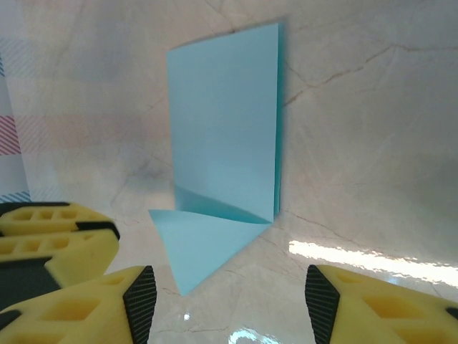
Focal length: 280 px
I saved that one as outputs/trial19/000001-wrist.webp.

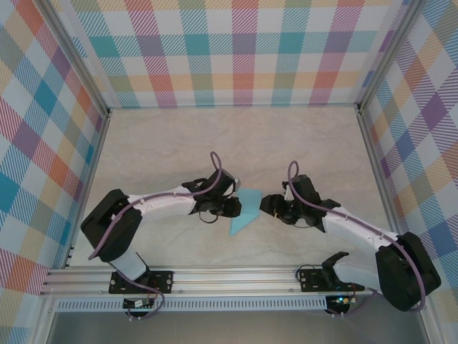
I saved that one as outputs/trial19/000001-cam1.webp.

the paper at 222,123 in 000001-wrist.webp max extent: 15.4 centimetres
